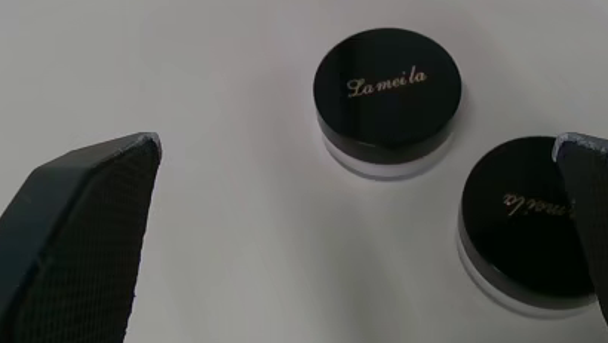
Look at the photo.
Grasp planning: width of the compact at column 387, row 86? Tell me briefly. Answer: My estimate is 4.9 cm.
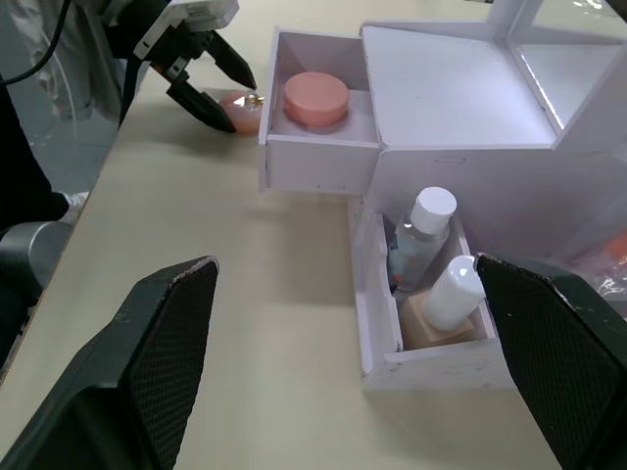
Grasp planning: width of the pink sponge at column 316, row 97? Tell me briefly. Answer: My estimate is 5.6 cm.
